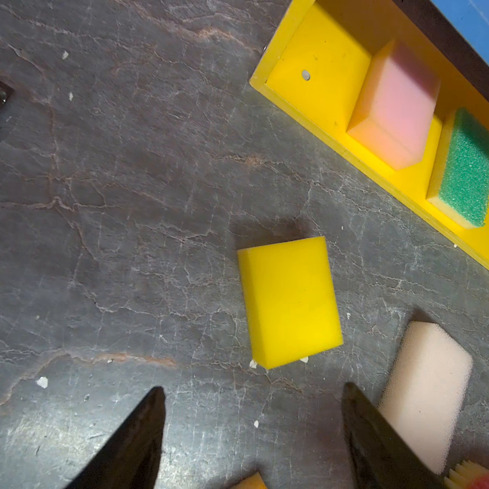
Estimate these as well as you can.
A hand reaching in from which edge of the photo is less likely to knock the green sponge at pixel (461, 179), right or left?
Left.
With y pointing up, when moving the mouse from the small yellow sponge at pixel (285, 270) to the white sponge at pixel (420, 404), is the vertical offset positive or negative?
Negative.
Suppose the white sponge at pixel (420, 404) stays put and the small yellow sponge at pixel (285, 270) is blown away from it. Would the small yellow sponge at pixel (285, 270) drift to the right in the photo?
No.
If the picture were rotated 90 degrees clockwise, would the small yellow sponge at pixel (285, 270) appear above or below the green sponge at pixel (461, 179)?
Above.
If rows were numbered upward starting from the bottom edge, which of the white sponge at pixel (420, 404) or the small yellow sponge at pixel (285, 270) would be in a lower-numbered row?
The white sponge.
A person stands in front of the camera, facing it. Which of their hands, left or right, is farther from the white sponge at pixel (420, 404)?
Right.
